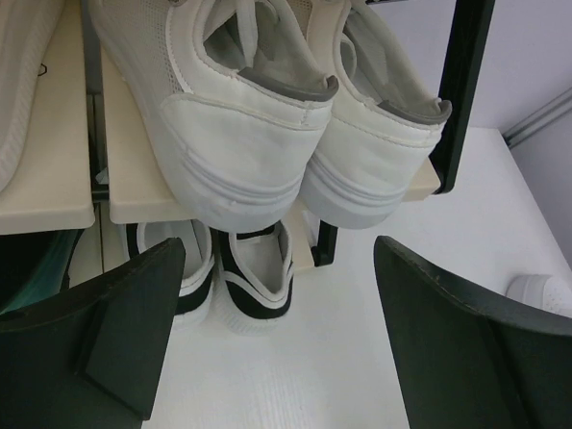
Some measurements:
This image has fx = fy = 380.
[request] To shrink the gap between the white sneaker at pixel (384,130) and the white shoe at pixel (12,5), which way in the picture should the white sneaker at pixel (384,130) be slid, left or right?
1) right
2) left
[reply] 2)
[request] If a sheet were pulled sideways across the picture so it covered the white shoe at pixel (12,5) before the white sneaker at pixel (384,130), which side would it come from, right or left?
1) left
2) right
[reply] 1)
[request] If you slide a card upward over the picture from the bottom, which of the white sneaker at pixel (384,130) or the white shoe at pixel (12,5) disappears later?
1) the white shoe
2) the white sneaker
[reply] 1)
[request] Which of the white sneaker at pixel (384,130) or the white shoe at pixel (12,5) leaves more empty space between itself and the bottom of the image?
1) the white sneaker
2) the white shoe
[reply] 2)
